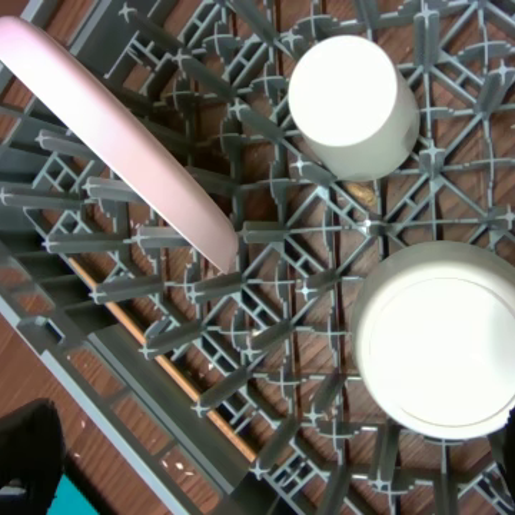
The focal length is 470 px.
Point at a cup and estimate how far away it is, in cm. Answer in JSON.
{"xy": [354, 112], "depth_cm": 23.8}
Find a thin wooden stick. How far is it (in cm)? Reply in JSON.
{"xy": [116, 312], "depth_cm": 39.1}
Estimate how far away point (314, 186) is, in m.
0.35
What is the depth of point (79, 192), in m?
0.41
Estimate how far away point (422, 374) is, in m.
0.25
